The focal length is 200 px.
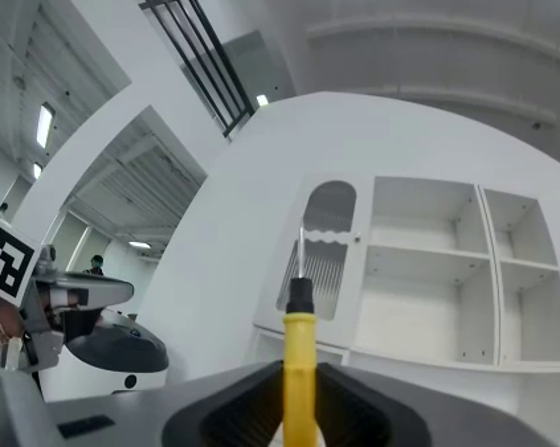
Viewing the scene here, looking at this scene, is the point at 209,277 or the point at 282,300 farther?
the point at 209,277

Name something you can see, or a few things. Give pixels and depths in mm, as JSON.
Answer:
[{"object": "screwdriver", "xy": [298, 386], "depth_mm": 84}]

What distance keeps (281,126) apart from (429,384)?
2.16 m

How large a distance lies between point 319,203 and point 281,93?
421.5cm

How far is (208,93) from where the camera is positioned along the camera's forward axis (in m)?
2.01

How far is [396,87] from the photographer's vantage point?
11.930 ft

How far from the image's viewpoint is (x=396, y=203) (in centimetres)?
79.6

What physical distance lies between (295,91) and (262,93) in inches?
31.43

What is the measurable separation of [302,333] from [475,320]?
0.69m

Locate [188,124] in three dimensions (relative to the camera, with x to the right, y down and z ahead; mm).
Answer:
(-785, -862, 1642)

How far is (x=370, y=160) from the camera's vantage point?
116.7 centimetres

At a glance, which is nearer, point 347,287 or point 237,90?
point 347,287

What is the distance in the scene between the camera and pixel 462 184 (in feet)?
1.92

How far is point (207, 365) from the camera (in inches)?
30.49

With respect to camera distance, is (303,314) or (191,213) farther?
(191,213)

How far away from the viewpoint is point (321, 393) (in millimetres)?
80

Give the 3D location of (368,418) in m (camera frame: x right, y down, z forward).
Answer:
(0.031, 0.069, 0.045)

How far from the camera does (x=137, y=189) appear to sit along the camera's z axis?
9.409ft
